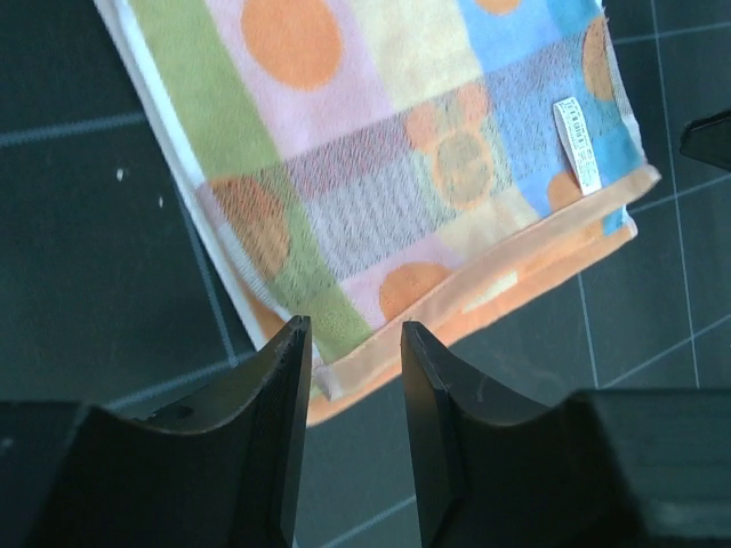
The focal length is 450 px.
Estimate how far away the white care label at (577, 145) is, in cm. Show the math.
Actual span ≈ 5.7 cm
Edge pixels: (564, 99), (591, 193)
Apparent span = √((591 − 564)² + (193 − 99)²) = 98 px
Depth = focal length × actual span ÷ apparent span = 450 × 5.7 ÷ 98 = 26.2 cm
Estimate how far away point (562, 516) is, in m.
0.042
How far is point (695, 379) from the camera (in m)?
0.338
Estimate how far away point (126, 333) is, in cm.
18.1
